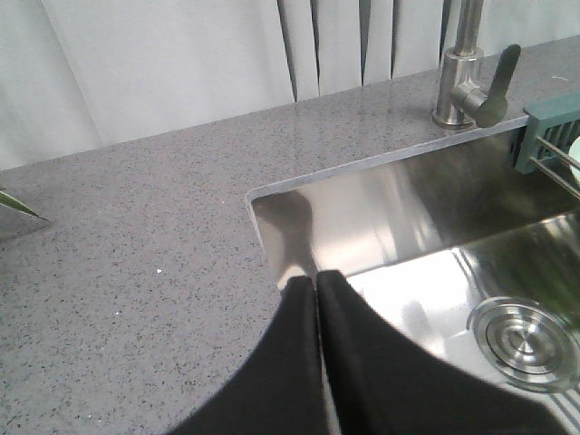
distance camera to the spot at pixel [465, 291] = 59.1 cm.
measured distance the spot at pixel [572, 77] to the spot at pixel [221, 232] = 54.9 cm.
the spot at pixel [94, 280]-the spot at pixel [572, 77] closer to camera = The spot at pixel [94, 280].
